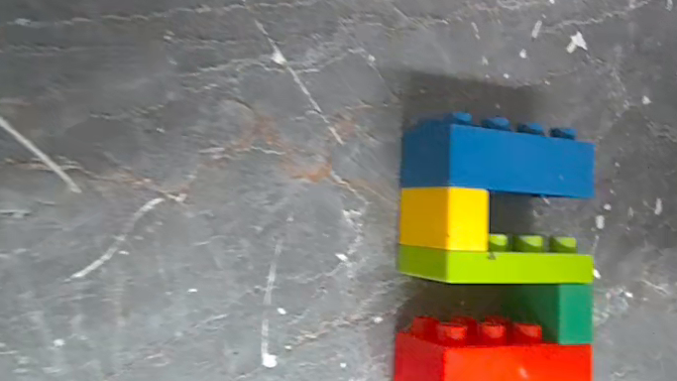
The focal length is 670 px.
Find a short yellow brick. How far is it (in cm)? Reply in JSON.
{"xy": [442, 216], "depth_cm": 21.7}
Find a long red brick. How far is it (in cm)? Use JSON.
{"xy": [493, 376], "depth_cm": 21.6}
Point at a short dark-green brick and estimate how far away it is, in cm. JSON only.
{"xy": [562, 310], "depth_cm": 23.0}
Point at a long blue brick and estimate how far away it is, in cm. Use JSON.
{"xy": [497, 162], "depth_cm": 22.3}
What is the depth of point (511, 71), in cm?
27.0
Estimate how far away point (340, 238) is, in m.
0.231
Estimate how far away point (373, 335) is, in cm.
23.3
